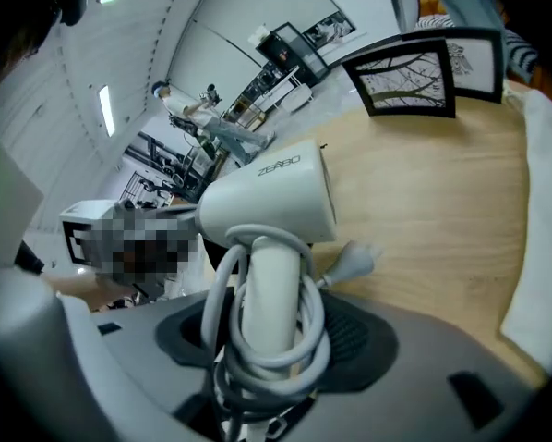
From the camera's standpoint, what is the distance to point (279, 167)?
0.254 ft

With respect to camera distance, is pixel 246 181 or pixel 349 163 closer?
pixel 246 181

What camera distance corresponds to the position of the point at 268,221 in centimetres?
8.1

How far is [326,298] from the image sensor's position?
0.073 metres

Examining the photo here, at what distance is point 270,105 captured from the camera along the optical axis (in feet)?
7.266

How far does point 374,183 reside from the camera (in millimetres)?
152

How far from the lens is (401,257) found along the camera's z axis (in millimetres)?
105

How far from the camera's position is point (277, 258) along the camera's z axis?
7.6 cm

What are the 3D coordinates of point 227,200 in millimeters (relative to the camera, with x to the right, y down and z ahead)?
(-32, -14, 89)

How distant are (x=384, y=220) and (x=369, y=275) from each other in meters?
0.061

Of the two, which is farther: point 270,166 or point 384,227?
point 384,227

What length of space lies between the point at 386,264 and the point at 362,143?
0.604ft

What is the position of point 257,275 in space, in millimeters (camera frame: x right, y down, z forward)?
(-11, 31, 76)

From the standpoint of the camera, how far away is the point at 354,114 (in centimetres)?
21.8

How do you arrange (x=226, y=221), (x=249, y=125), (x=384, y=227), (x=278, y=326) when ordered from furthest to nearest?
(x=249, y=125)
(x=384, y=227)
(x=226, y=221)
(x=278, y=326)

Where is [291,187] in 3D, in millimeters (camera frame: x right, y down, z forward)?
(8, -18, 73)

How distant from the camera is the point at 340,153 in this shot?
21.3 cm

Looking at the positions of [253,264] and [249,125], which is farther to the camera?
[249,125]

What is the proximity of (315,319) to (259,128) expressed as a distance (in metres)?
3.045

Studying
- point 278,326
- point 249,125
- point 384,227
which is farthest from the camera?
point 249,125

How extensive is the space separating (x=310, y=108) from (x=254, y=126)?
5.226ft

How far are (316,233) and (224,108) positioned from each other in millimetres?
3852

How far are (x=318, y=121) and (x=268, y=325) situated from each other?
1501 mm
